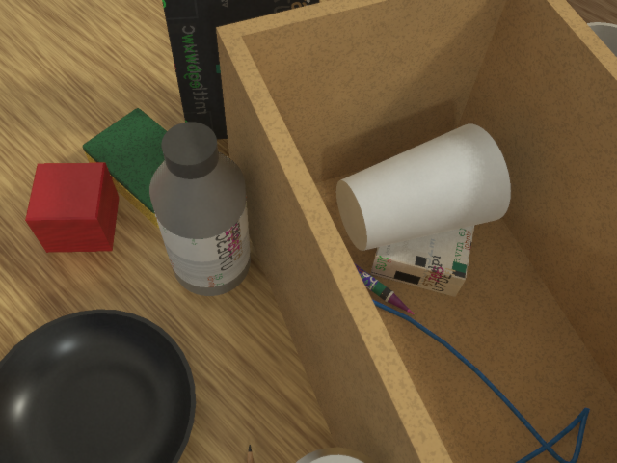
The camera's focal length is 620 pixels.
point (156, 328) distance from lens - 0.401 meters
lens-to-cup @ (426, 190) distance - 0.385 meters
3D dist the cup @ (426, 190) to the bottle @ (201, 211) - 0.139 meters
